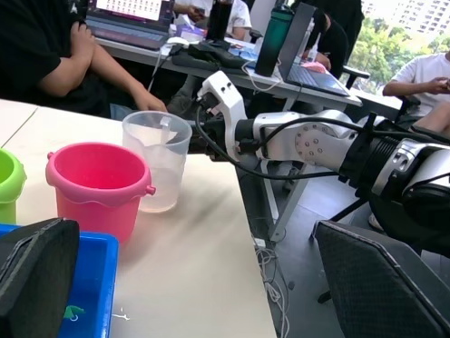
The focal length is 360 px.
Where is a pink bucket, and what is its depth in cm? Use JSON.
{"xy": [102, 180], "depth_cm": 42.1}
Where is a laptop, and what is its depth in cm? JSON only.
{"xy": [136, 20], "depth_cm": 109.7}
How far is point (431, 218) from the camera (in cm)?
32.7
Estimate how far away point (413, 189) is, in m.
0.33
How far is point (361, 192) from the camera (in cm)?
38.5
